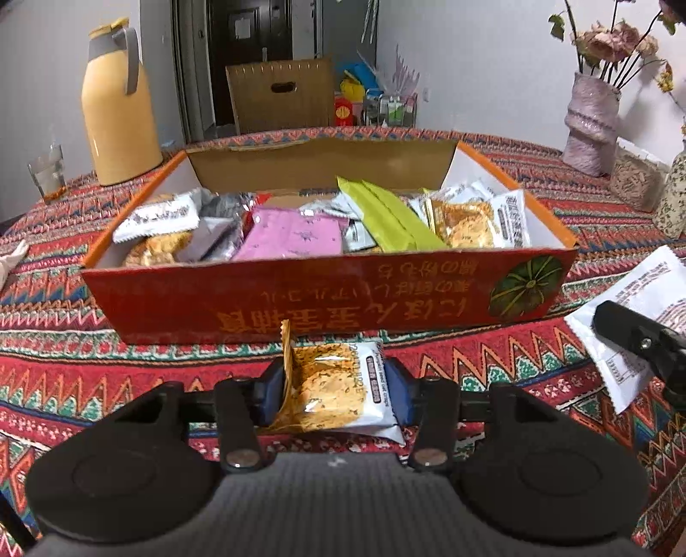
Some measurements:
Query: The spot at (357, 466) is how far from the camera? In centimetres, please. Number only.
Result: 5.7
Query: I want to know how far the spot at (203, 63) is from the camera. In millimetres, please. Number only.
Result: 3329
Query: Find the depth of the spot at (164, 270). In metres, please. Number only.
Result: 0.152
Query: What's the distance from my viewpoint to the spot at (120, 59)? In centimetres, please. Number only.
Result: 33.9
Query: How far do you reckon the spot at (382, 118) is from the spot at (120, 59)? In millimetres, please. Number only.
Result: 1790
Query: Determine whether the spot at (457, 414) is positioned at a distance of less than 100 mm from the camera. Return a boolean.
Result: True
